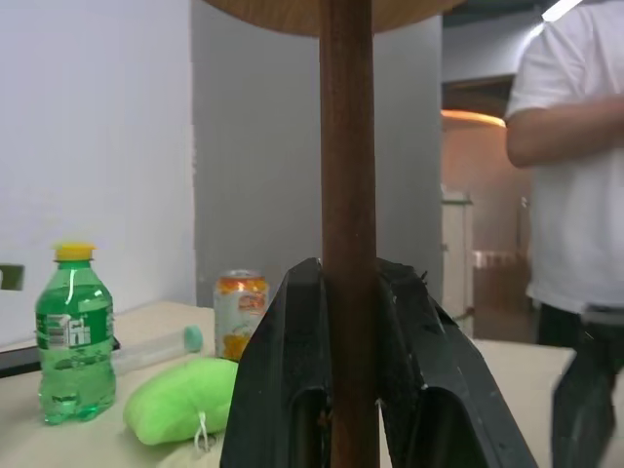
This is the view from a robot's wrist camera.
Relative to the camera, the pole at (347, 196) sits at a depth of 8 cm.
Given the surface at (350, 329) and the surface at (602, 238), the farther one from the lens is the surface at (602, 238).
Of the two, the surface at (555, 113) and the surface at (77, 423), the farther is the surface at (555, 113).
The estimated depth of the person at (575, 196) from the camera is 69 cm.
The estimated depth of the surface at (73, 270) from the camera is 34 cm.
Of the two, the surface at (27, 421) and the surface at (530, 89), the one nearest the camera is the surface at (27, 421).
